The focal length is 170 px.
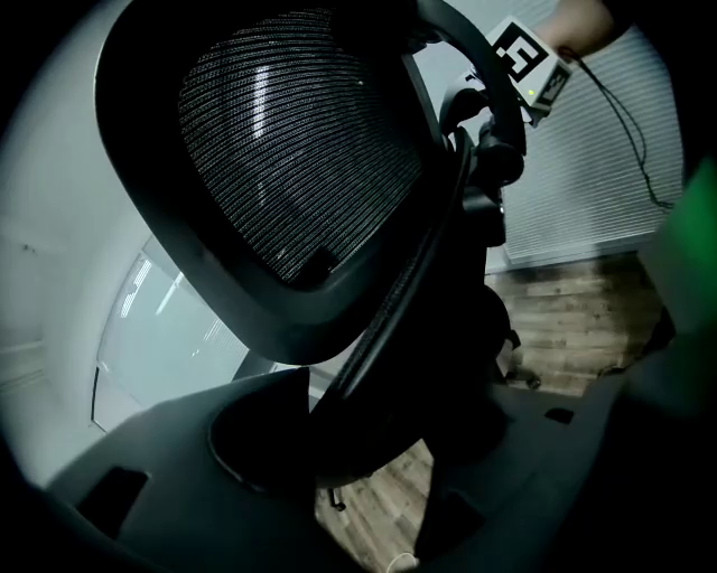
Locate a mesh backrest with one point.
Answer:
[291, 146]

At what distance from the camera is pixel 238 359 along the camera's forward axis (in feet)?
4.026

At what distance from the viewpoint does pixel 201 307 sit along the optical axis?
112.6 cm

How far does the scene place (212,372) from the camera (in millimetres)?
1090

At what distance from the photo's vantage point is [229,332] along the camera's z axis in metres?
1.240
